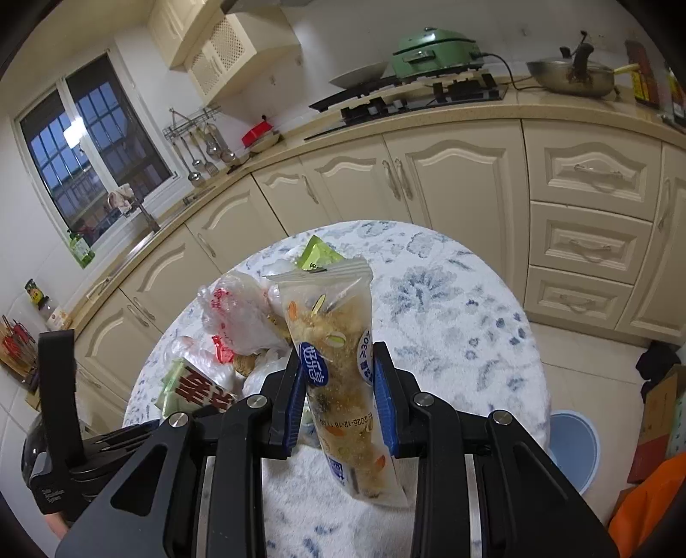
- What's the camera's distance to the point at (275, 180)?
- About 1162 millimetres.
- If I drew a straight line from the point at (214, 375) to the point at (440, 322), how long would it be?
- About 230 millimetres.
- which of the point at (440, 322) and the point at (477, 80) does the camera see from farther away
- The point at (477, 80).
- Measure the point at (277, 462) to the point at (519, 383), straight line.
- About 195 millimetres.
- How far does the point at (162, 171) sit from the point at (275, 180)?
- About 990 millimetres.
